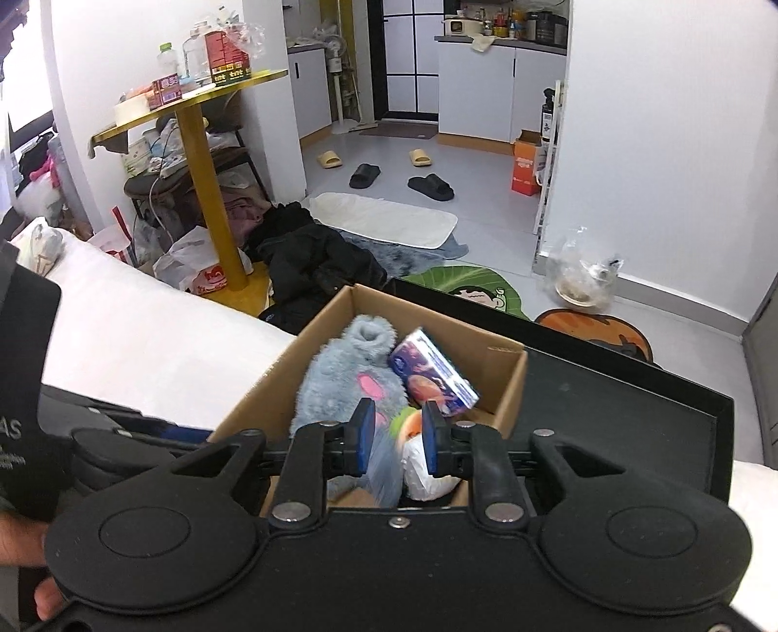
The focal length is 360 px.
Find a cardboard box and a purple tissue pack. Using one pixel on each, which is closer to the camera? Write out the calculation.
Cardboard box: at (528, 148), depth ~ 150.2 cm
Purple tissue pack: at (428, 374), depth ~ 27.3 cm
Compare the depths: 27.3 < 150.2
Closer: purple tissue pack
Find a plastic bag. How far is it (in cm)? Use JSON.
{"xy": [579, 275], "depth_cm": 98.7}
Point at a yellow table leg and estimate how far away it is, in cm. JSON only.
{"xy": [190, 117], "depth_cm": 72.3}
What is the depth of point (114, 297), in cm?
47.2
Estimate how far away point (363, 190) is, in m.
1.71
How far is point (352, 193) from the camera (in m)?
1.69
